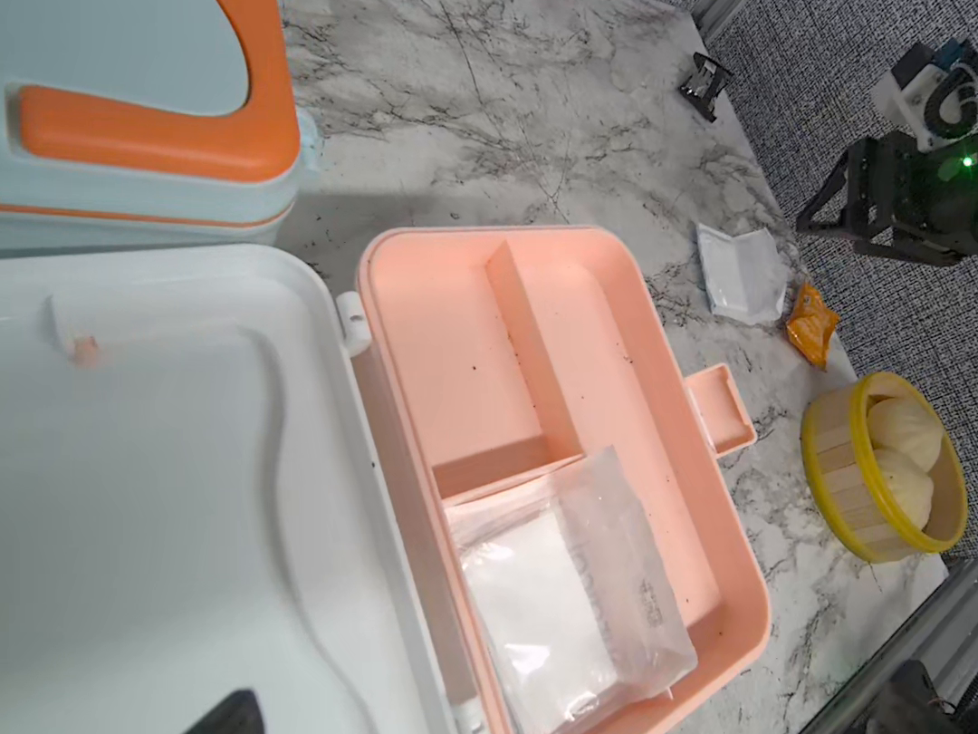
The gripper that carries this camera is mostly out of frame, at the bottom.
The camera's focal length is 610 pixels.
<question>is it lined up with the peach divided tray @ column 514, row 369 within 0.02 m or not
Reply YES or NO.</question>
<answer>NO</answer>
<question>Please find the distance between the lid @ column 38, row 516 and the gripper's fingertips. Report lengths in m.</question>
<answer>0.174 m</answer>
<question>Is the peach divided tray @ column 514, row 369 beyond where the jaws end up after a 0.087 m advance along their pointing direction? Reply YES or NO.</question>
<answer>YES</answer>
